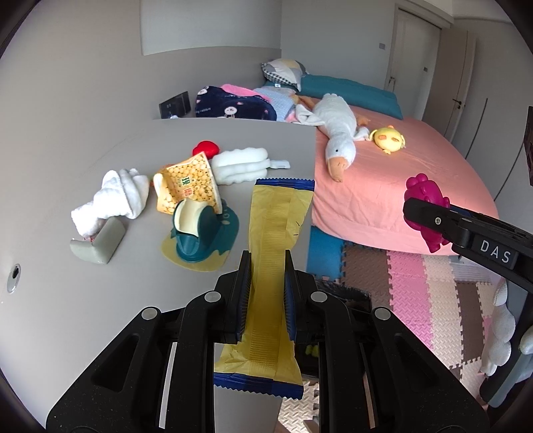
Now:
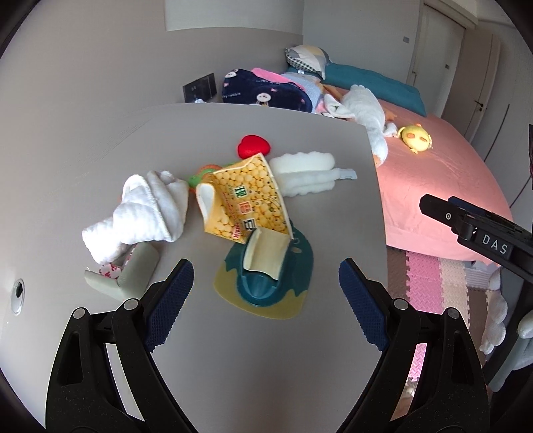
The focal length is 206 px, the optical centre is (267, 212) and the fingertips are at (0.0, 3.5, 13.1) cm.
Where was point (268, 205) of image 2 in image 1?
[204, 188]
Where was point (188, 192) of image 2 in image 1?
[148, 183]
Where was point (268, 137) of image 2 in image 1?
[220, 142]
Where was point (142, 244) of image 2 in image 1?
[112, 218]
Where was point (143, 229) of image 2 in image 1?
[113, 206]
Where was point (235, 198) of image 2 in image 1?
[181, 186]
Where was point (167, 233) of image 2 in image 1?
[129, 209]
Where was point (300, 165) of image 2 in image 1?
[235, 158]
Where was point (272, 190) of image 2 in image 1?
[208, 177]
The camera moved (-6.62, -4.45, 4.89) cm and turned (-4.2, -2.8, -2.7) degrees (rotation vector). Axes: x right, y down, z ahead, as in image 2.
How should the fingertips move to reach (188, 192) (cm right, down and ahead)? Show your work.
Same point in image 1: (148, 183)
Lens distortion: too large to triangulate
Depth by eye ≈ 19.4 cm
Right of the camera ≈ -7.9 cm
Down from the camera ≈ -2.0 cm
From the fingertips = (right, down, depth) - fingertips = (-7.9, -2.0, 19.4) - (0.0, 3.5, 13.1) = (-7.9, -5.5, 6.3) cm
Between the fingers? no
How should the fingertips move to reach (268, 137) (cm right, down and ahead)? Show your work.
Same point in image 1: (220, 142)
Lens distortion: too large to triangulate
Depth by eye ≈ 33.2 cm
Right of the camera ≈ 0.2 cm
Down from the camera ≈ -12.6 cm
From the fingertips = (right, down, depth) - fingertips = (0.2, -12.6, 33.2) - (0.0, 3.5, 13.1) = (0.2, -16.1, 20.1) cm
Between the fingers? no
